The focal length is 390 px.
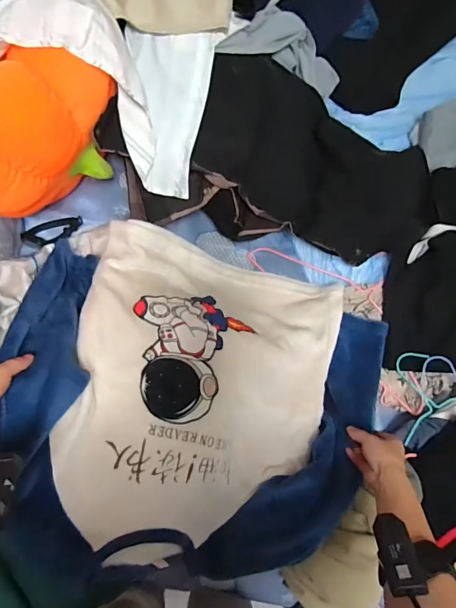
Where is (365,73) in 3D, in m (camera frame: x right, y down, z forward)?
(0.300, -0.503, 0.909)

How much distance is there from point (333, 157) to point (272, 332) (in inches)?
12.74

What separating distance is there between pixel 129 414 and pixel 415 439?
1.681ft

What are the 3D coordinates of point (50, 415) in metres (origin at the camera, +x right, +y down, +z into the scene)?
(-0.247, 0.155, 0.511)

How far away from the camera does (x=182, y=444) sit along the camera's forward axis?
1.885 feet

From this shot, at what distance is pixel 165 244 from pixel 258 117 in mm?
259

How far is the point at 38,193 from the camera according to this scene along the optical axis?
1.922 ft

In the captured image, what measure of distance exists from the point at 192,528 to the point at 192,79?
70.8cm

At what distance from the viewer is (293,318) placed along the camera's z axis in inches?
29.30

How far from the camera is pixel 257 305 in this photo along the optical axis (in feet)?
2.474

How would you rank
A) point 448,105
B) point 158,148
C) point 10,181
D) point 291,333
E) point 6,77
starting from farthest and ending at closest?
1. point 448,105
2. point 291,333
3. point 158,148
4. point 10,181
5. point 6,77

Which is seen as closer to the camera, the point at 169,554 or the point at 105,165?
the point at 169,554

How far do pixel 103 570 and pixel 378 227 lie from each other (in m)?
0.688

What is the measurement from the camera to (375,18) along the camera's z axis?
87.2 cm

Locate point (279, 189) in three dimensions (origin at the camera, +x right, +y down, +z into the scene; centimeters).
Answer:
(8.7, -19.6, 69.4)

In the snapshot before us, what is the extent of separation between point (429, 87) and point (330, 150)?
367 mm

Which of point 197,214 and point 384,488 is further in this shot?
point 197,214

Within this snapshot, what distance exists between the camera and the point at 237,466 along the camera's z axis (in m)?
0.631

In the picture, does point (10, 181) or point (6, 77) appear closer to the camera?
point (6, 77)

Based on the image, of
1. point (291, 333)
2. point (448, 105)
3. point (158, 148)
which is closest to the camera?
point (158, 148)

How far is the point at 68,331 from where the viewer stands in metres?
0.565

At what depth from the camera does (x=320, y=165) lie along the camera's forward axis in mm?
702

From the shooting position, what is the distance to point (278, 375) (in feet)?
2.216
